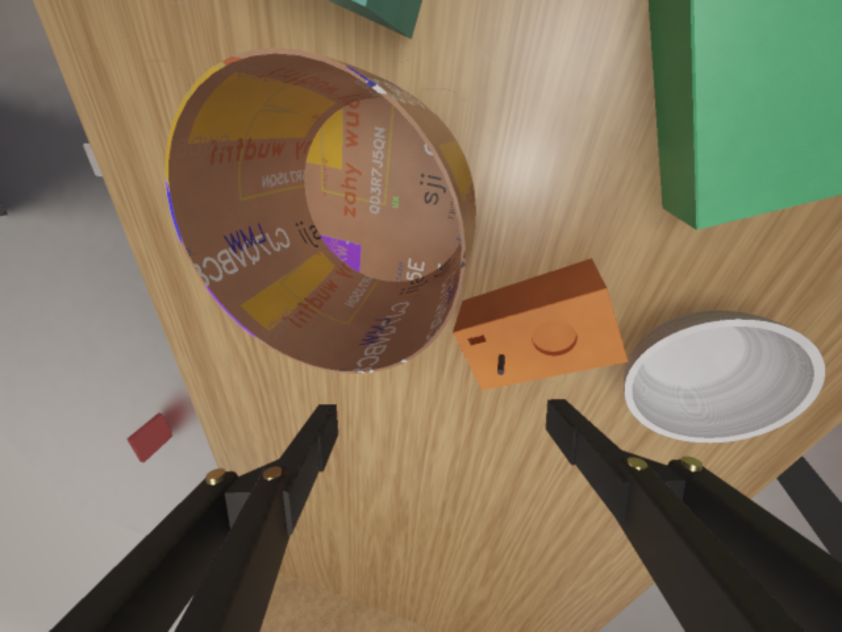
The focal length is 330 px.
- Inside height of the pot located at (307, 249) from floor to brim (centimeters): 10cm
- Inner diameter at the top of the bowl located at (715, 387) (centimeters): 9cm
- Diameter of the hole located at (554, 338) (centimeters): 3cm
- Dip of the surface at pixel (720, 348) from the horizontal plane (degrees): 0°
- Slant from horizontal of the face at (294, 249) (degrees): 83°
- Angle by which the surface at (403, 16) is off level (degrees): 90°
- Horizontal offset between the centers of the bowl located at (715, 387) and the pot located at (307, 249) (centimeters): 24cm
